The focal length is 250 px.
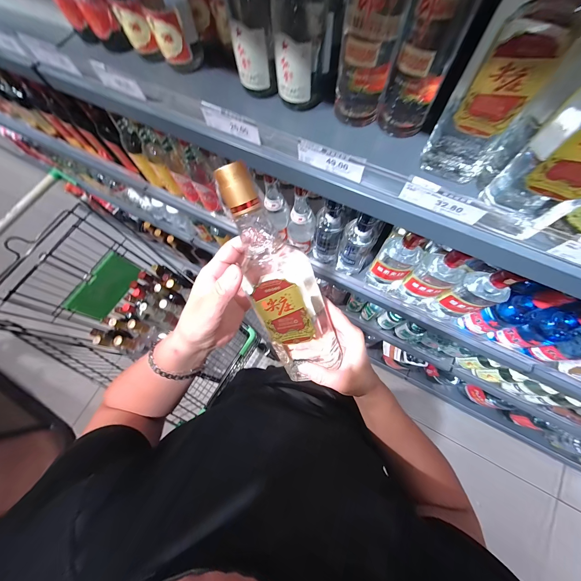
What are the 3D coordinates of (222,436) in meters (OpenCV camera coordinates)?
(-0.078, 0.168, 0.282)

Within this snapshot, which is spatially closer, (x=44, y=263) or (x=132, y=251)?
(x=44, y=263)

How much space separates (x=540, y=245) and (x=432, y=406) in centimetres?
127.4

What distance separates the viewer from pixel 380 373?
1.385m

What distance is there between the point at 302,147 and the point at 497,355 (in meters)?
0.695

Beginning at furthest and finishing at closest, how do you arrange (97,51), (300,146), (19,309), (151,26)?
(19,309)
(97,51)
(151,26)
(300,146)

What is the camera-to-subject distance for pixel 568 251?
0.948ft

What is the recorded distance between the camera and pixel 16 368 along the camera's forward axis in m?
1.484

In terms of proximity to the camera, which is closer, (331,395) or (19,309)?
(331,395)

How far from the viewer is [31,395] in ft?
5.138

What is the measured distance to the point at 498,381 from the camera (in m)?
0.818

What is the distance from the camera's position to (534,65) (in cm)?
22.1

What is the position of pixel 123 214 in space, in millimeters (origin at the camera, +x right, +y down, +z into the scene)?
(-983, -448, 1443)

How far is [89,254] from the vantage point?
0.879m

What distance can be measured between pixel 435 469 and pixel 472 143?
43.8 cm

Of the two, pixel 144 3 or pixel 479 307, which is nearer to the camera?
pixel 144 3

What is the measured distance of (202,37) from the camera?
454 millimetres

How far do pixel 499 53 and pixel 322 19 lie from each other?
0.221 m

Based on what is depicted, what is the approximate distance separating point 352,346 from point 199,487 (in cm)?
21.5

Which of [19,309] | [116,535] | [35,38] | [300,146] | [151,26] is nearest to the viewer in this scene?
[116,535]

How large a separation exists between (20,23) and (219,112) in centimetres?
49.1

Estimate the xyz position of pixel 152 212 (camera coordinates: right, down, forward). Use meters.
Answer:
(-0.625, -0.354, 1.115)

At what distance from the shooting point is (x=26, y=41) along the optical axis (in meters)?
0.444
